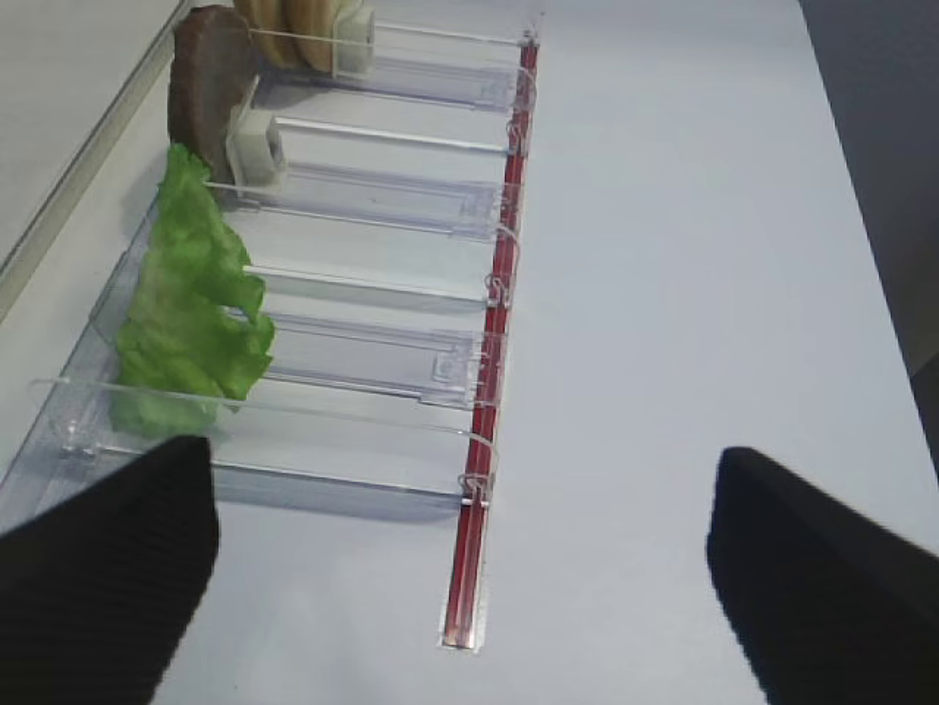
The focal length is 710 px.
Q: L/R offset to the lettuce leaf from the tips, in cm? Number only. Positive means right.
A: -11.0
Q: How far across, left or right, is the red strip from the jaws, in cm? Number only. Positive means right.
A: 1.1
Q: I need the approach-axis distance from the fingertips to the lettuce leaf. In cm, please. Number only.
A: 15.5
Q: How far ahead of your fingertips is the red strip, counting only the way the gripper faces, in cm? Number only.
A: 20.3
